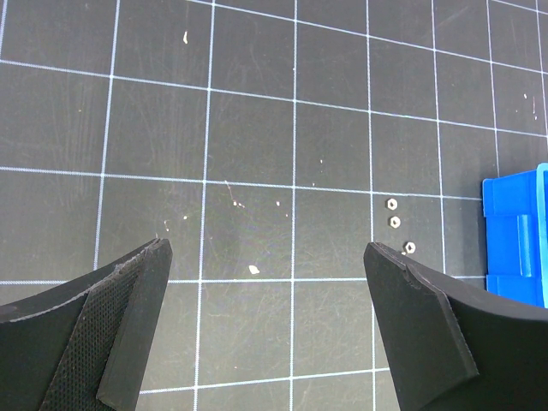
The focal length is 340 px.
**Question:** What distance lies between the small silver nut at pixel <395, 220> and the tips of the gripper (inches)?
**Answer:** Approx. 12.6 inches.

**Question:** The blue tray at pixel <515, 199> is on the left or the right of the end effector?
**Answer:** Right.

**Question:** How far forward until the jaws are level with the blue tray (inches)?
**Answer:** Approx. 7.7 inches.

